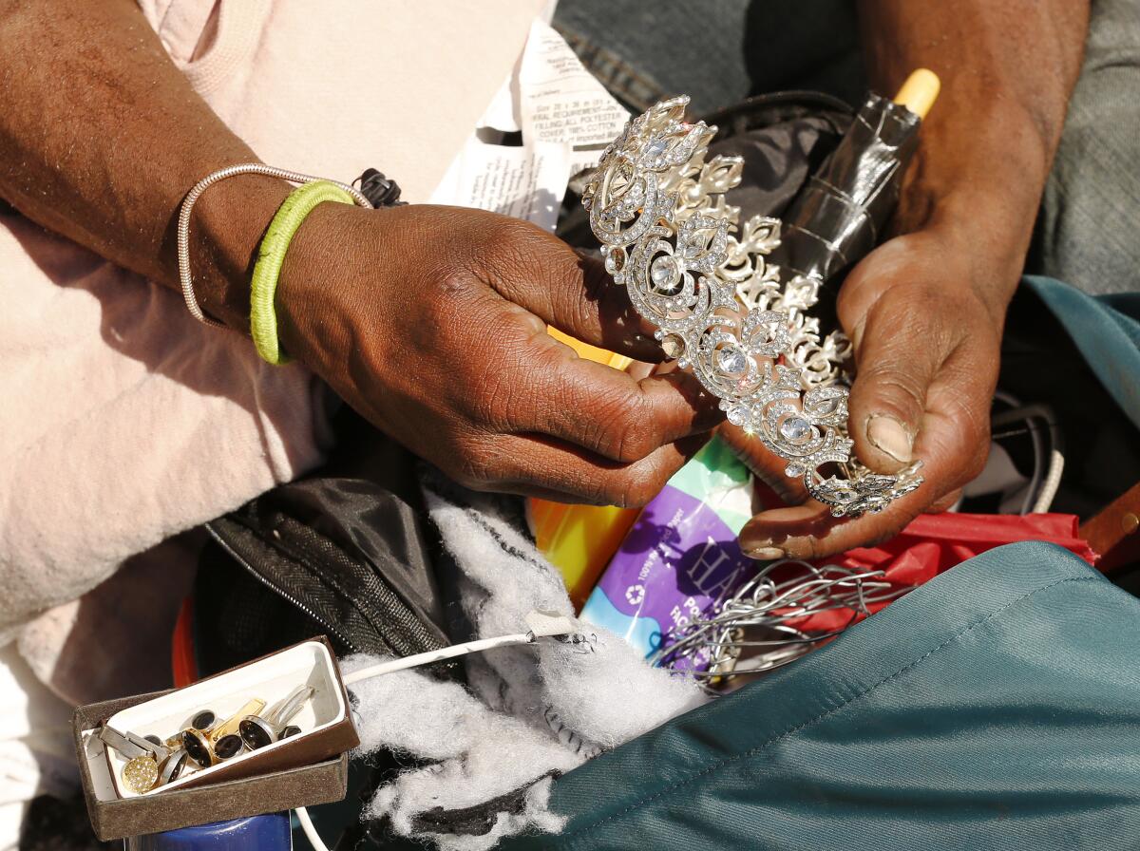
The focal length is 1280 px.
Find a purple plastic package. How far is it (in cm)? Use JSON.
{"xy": [677, 555], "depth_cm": 41.8}
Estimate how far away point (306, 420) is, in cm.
42.0
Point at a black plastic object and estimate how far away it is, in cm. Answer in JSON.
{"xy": [849, 195], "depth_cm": 46.7}
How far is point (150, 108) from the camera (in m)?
0.41
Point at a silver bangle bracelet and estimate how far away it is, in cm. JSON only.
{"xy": [189, 209], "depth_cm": 39.6}
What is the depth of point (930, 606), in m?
0.33
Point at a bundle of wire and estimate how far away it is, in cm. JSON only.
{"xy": [773, 618], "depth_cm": 42.0}
